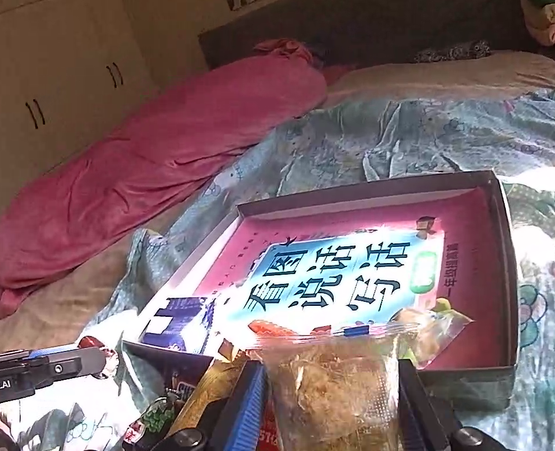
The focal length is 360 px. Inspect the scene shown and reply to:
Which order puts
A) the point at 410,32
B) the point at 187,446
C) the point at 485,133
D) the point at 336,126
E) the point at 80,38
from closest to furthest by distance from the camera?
the point at 187,446 < the point at 485,133 < the point at 336,126 < the point at 410,32 < the point at 80,38

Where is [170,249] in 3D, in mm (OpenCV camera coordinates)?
(-133, 27, 429)

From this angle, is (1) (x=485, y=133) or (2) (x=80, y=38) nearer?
(1) (x=485, y=133)

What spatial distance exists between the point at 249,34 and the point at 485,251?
2398 mm

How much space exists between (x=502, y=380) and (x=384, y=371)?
0.082 metres

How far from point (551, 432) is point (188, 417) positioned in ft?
0.646

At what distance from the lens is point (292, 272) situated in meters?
0.321

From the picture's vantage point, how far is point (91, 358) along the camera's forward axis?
209mm

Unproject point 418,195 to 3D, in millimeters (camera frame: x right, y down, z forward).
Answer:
(138, -33, 334)

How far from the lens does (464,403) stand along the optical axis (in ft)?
0.484

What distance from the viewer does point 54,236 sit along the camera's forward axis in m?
0.654

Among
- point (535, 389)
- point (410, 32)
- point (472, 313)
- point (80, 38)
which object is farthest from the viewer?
point (80, 38)

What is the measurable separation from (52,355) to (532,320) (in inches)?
12.18

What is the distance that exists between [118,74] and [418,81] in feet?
8.000

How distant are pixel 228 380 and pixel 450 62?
1604 millimetres

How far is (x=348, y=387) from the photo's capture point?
9.9cm

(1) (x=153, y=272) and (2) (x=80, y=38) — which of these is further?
(2) (x=80, y=38)

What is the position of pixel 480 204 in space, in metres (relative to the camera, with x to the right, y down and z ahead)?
(0.179, -0.024, 0.282)

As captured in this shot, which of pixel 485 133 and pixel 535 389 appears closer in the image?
pixel 535 389

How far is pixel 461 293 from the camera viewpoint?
214 millimetres

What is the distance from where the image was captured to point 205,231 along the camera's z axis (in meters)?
0.486

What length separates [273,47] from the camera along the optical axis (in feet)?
4.544

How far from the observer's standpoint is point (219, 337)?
282 mm
